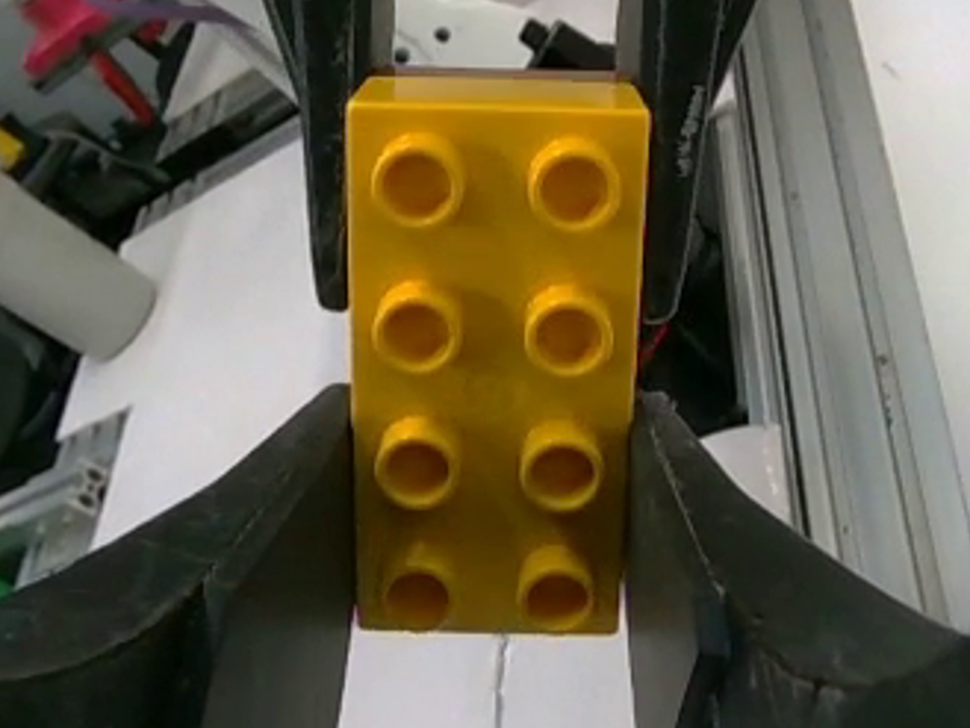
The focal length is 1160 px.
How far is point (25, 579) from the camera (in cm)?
81.3
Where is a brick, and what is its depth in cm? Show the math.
Position in the image: (490, 364)
Edges: (352, 355), (635, 355)
Size in the image = 635 - 352 = 283 px
Actual size ≈ 3.1 cm
Depth = focal length × actual size / size in the image = 1160 × 3.1 / 283 = 12.7 cm
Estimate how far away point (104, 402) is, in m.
0.886
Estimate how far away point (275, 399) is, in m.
0.746
